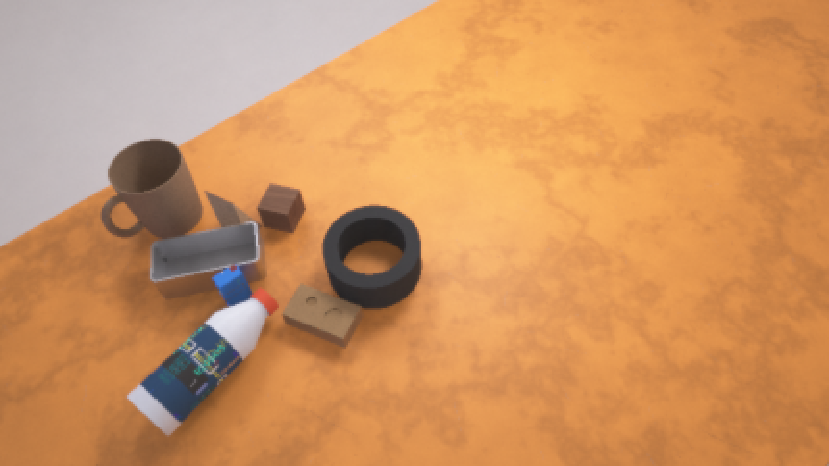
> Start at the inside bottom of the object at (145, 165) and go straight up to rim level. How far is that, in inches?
3.6
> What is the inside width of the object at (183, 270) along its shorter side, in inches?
2.0
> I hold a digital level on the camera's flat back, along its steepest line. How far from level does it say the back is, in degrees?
35
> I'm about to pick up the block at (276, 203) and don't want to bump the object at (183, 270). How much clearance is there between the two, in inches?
0.8
